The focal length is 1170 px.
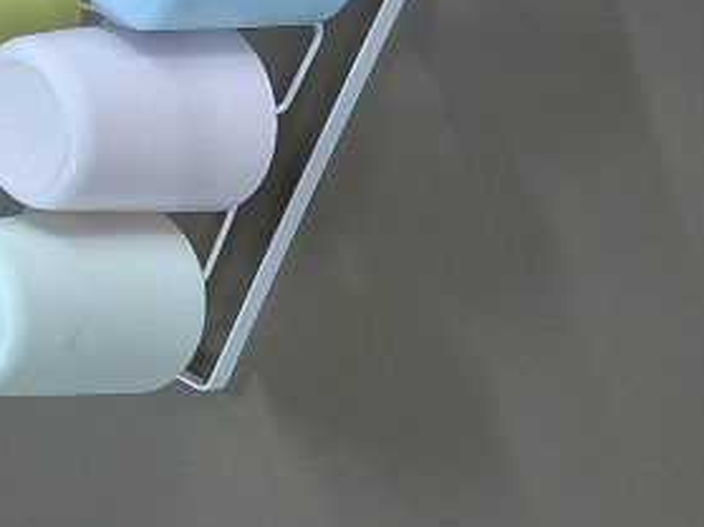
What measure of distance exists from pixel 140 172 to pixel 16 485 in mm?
245

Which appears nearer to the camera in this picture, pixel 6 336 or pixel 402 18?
pixel 6 336

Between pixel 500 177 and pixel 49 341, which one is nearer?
pixel 49 341

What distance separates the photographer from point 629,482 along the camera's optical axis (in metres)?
0.474

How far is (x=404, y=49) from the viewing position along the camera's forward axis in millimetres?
539

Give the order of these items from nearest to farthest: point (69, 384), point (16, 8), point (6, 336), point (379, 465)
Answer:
1. point (6, 336)
2. point (69, 384)
3. point (16, 8)
4. point (379, 465)

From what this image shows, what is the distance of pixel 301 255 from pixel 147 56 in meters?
0.147

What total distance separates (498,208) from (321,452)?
13.7 cm

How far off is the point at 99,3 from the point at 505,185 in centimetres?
18.2

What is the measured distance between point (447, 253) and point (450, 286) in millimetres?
15

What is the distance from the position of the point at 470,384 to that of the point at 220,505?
136mm

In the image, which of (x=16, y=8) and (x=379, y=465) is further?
(x=379, y=465)

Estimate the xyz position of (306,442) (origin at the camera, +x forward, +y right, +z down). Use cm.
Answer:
(54.0, -2.1, 8.2)

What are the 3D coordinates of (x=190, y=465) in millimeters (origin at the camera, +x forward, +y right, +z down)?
(565, -76, 96)

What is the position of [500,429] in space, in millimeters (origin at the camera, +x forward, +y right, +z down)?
(501, 64, 72)

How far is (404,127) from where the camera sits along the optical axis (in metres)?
0.535

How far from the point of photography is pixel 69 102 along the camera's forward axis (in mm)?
408

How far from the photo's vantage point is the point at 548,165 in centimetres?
50.4

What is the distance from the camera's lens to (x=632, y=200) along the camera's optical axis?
1.596ft

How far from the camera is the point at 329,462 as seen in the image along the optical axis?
535mm

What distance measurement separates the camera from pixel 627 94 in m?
0.492

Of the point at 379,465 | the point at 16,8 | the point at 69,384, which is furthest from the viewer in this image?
the point at 379,465

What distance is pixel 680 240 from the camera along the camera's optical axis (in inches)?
18.75
